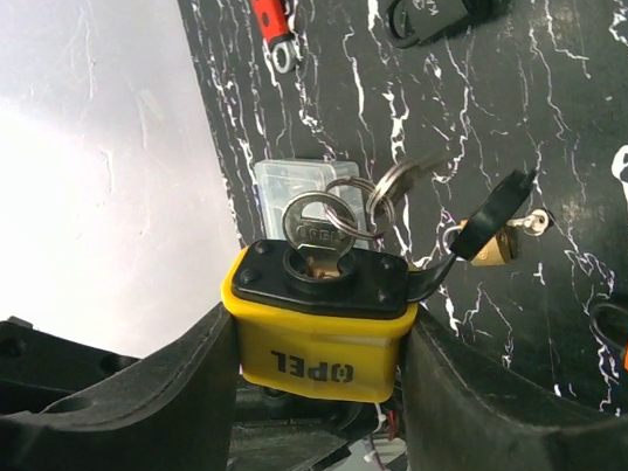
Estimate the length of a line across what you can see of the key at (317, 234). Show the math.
True size ≈ 1.7 cm
Edges: (285, 234), (350, 234)
Size in the image = 350 − 285 = 65 px
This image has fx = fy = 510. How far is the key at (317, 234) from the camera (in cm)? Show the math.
Depth = focal length × true size ÷ size in the image = 510 × 1.7 ÷ 65 = 13.3 cm
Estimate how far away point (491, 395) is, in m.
0.08
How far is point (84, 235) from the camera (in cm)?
69.1
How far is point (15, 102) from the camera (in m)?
0.63
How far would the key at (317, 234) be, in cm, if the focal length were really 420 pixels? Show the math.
Depth = focal length × true size ÷ size in the image = 420 × 1.7 ÷ 65 = 11.0 cm
